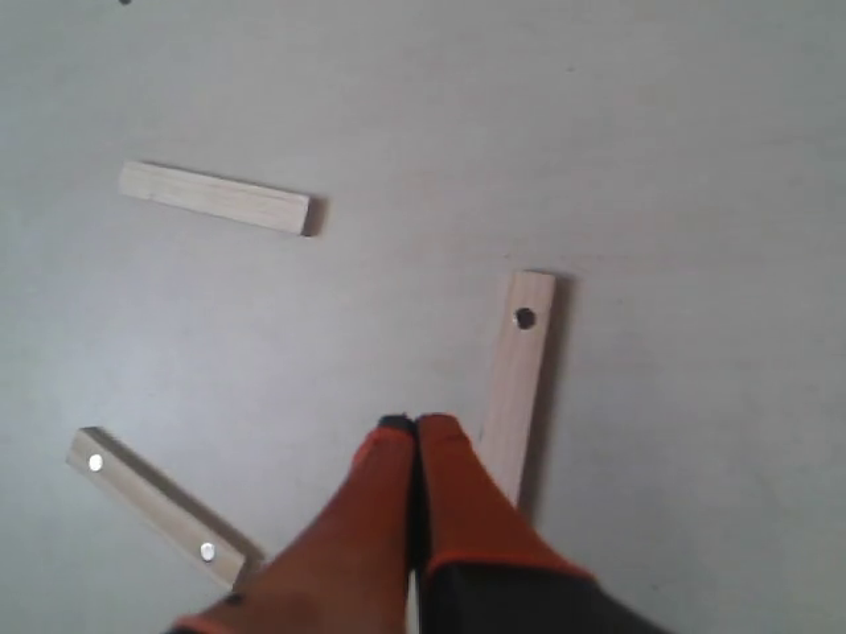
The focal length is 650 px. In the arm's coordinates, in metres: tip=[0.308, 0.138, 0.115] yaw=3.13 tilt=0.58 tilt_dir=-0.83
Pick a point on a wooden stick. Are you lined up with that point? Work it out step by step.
Wooden stick: pixel (504, 441)
Where the gripper would land: (559, 395)
Error right in the image ≈ -0.021 m
Error up in the image ≈ -0.019 m
Image right, in the arm's axes = (cos(yaw), sin(yaw)) = (cos(3.13), sin(3.13)) = (-1.000, 0.012)
Image up, in the arm's axes = (-sin(yaw), cos(yaw)) = (-0.012, -1.000)
Move = error right × image right + error up × image up = -0.021 × (-1.000, 0.012) + (-0.019) × (-0.012, -1.000) = (0.021, 0.019) m
New position = tip + move = (0.308, 0.138) + (0.021, 0.019) = (0.329, 0.157) m
Distance to move = √(0.021² + 0.019²) = 0.028 m
Lined up (within 0.02 m)? 0.028 ≥ 0.02, so no
